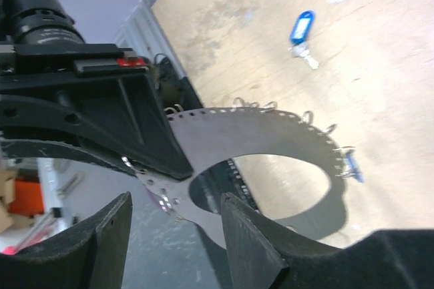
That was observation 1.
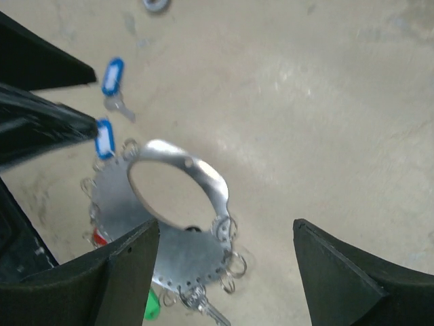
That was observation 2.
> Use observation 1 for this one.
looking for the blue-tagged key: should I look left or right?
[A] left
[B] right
[B] right
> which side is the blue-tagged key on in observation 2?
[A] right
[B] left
[B] left
